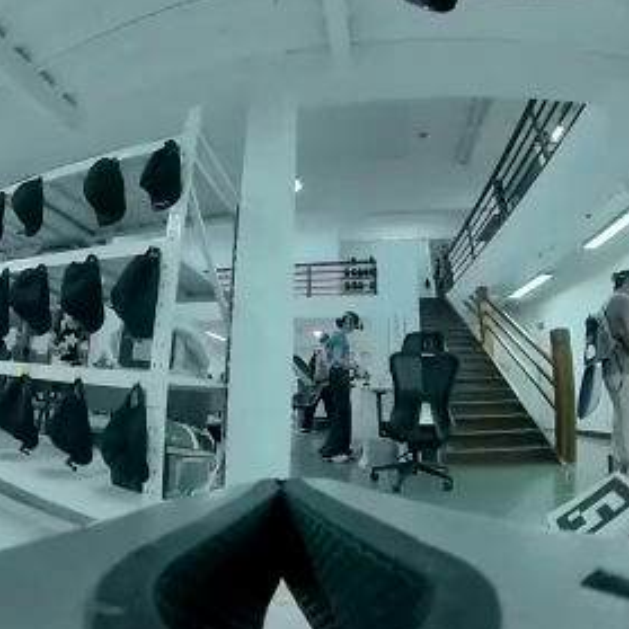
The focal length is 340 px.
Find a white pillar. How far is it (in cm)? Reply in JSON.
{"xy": [264, 294], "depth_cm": 148.0}
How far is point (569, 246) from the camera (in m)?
3.854
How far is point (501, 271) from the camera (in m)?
4.682
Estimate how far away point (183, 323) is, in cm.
124.4
